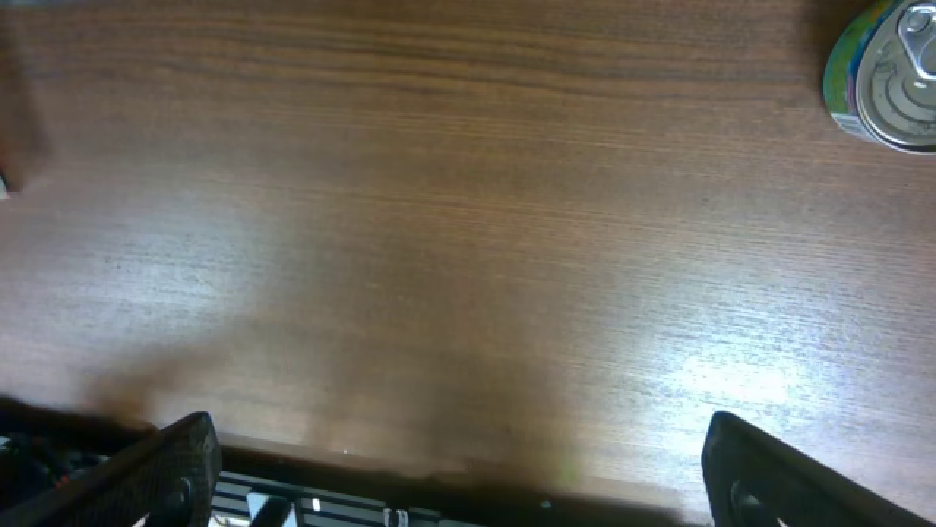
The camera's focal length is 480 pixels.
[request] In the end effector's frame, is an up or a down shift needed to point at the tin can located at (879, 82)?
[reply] It's up in the gripper's frame.
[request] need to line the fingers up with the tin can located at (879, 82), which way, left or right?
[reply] Right, no doubt.
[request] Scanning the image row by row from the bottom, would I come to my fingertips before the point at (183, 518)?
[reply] No.
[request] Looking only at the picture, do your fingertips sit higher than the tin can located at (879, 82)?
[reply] No.
